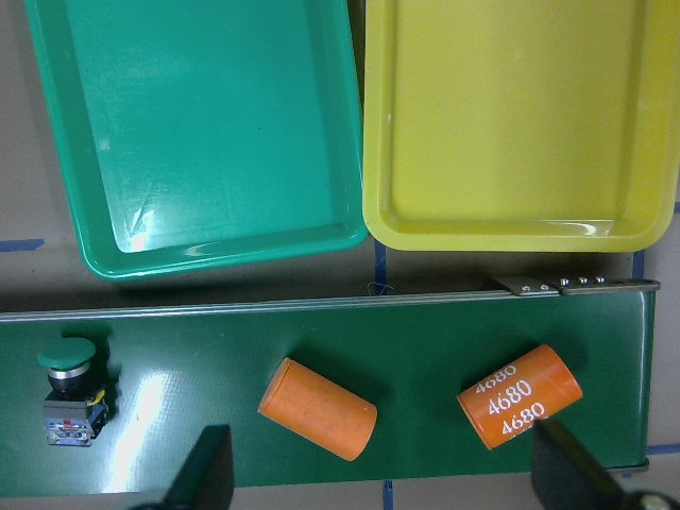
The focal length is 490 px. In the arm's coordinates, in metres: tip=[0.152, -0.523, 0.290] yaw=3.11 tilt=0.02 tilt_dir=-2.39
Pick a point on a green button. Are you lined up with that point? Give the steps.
Green button: pixel (65, 353)
Spot straight below the gripper: (354, 300)
Error right in the image ≈ -0.223 m
Error up in the image ≈ -0.034 m
Image right, in the arm's axes = (cos(yaw), sin(yaw)) = (cos(3.11), sin(3.11)) = (-1.000, 0.032)
Image up, in the arm's axes = (-sin(yaw), cos(yaw)) = (-0.032, -1.000)
Move = error right × image right + error up × image up = -0.223 × (-1.000, 0.032) + (-0.034) × (-0.032, -1.000) = (0.224, 0.027) m
Target = tip + move = (0.152, -0.523) + (0.224, 0.027) = (0.376, -0.496) m
Length of the move = √(0.224² + 0.027²) = 0.226 m
Lined up (within 0.02 m)? 0.226 ≥ 0.02, so no
